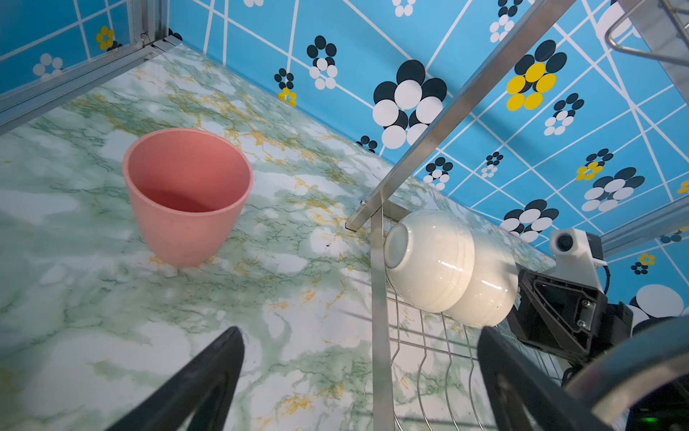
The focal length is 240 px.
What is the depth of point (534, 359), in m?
0.429
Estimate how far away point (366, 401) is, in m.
0.253
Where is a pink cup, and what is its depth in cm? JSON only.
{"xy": [187, 172], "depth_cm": 21.9}
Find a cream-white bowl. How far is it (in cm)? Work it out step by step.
Position in the image: (429, 243)
Edges: (385, 261), (473, 261)
Size in the image = 473 - 385 = 88 px
True size: about 10.8 cm
Depth = focal length * true size / size in the image = 240 * 10.8 / 88 = 29.5 cm
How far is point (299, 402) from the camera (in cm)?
22.2
